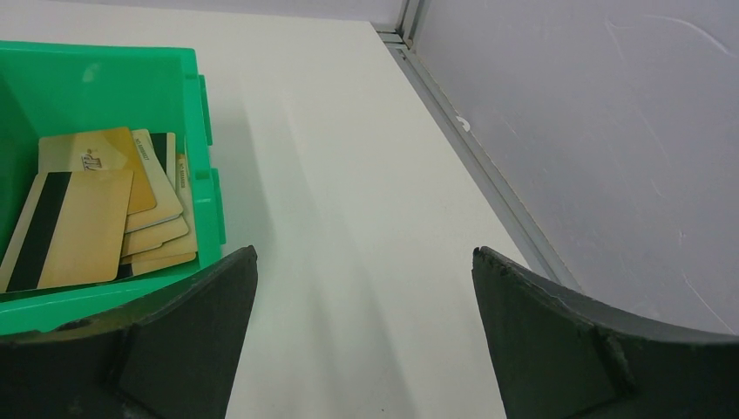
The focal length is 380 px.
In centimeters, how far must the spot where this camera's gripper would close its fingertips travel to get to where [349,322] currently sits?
10.4

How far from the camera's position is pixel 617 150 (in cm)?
30.9

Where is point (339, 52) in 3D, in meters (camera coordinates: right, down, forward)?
(-0.035, -0.193, 0.460)

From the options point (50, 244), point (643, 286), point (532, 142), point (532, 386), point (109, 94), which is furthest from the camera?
point (532, 142)

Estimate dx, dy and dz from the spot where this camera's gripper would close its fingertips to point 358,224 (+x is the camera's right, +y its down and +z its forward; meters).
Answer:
(-0.005, -0.006, 0.141)

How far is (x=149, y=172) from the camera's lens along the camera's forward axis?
0.26 m

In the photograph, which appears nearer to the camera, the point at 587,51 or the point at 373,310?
the point at 373,310

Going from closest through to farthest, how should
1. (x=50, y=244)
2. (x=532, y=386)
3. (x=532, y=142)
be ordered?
1. (x=532, y=386)
2. (x=50, y=244)
3. (x=532, y=142)

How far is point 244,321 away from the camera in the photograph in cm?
13.3

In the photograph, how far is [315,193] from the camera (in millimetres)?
303

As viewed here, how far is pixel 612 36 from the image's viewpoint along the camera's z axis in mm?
302

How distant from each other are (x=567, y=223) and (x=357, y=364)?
10.00 inches

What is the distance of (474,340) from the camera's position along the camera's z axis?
0.25m

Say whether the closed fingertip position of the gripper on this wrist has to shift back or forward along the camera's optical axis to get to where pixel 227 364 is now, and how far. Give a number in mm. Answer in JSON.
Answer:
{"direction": "back", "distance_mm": 33}

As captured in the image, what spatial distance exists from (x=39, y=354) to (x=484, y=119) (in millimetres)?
462

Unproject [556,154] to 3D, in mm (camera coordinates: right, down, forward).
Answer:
(183, -54, 364)

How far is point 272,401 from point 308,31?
0.43 metres

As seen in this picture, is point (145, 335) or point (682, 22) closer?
point (145, 335)

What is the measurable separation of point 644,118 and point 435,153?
0.17m

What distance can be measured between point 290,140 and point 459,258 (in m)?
0.18

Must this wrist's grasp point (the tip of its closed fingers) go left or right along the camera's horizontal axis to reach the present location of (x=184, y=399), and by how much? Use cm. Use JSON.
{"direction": "left", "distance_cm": 4.3}

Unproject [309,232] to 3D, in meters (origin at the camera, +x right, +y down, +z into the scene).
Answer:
(-0.042, 0.016, 0.276)

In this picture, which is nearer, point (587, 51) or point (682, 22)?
point (682, 22)

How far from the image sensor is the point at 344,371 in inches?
8.58

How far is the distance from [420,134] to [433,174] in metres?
0.06

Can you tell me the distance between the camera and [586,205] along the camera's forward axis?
340 mm

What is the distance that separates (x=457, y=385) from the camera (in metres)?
0.23
